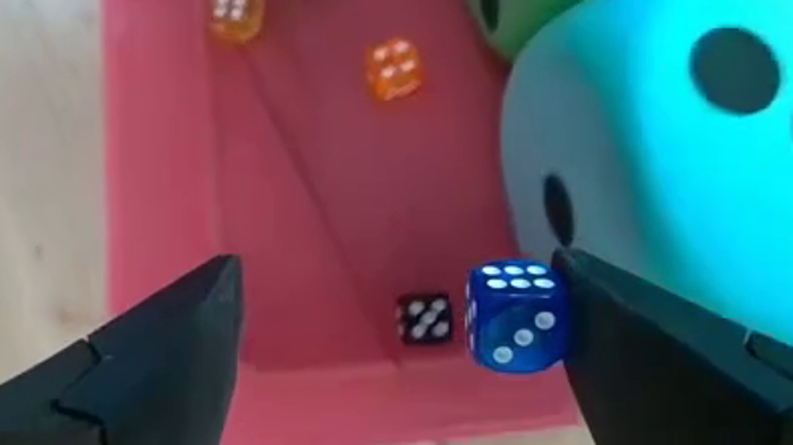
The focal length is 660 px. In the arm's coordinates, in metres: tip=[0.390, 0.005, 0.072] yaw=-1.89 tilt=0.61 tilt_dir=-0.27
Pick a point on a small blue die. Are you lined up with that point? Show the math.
Small blue die: at (518, 313)
Going straight down, the gripper lands at: (396, 314)
Error right in the image ≈ 0.015 m
Error up in the image ≈ -0.004 m
Image right, in the arm's axes = (cos(yaw), sin(yaw)) = (cos(-1.89), sin(-1.89)) = (-0.314, -0.949)
Image up, in the arm's axes = (-sin(yaw), cos(yaw)) = (0.949, -0.314)
Move = error right × image right + error up × image up = 0.015 × (-0.314, -0.949) + (-0.004) × (0.949, -0.314) = (-0.009, -0.013) m
New position = tip + move = (0.390, 0.005) + (-0.009, -0.013) = (0.381, -0.008) m
Length of the move = √((-0.009)² + (-0.013)²) = 0.016 m
Lined up (within 0.02 m)? 0.016 < 0.02, so yes
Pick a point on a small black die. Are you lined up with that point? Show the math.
Small black die: at (425, 319)
Going straight down, the gripper lands at: (396, 314)
Error right in the image ≈ 0.008 m
Error up in the image ≈ -0.002 m
Image right, in the arm's axes = (cos(yaw), sin(yaw)) = (cos(-1.89), sin(-1.89)) = (-0.314, -0.949)
Image up, in the arm's axes = (-sin(yaw), cos(yaw)) = (0.949, -0.314)
Move = error right × image right + error up × image up = 0.008 × (-0.314, -0.949) + (-0.002) × (0.949, -0.314) = (-0.004, -0.007) m
New position = tip + move = (0.390, 0.005) + (-0.004, -0.007) = (0.386, -0.002) m
Length of the move = √((-0.004)² + (-0.007)²) = 0.008 m
Lined up (within 0.02 m)? 0.008 < 0.02, so yes
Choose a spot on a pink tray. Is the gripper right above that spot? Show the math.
Pink tray: at (310, 403)
Going straight down, the gripper lands at: (396, 314)
Error right in the image ≈ -0.023 m
Error up in the image ≈ -0.025 m
Image right, in the arm's axes = (cos(yaw), sin(yaw)) = (cos(-1.89), sin(-1.89)) = (-0.314, -0.949)
Image up, in the arm's axes = (-sin(yaw), cos(yaw)) = (0.949, -0.314)
Move = error right × image right + error up × image up = -0.023 × (-0.314, -0.949) + (-0.025) × (0.949, -0.314) = (-0.017, 0.030) m
New position = tip + move = (0.390, 0.005) + (-0.017, 0.030) = (0.373, 0.035) m
Length of the move = √((-0.017)² + 0.030²) = 0.034 m
Lined up (within 0.02 m)? 0.034 ≥ 0.02, so no
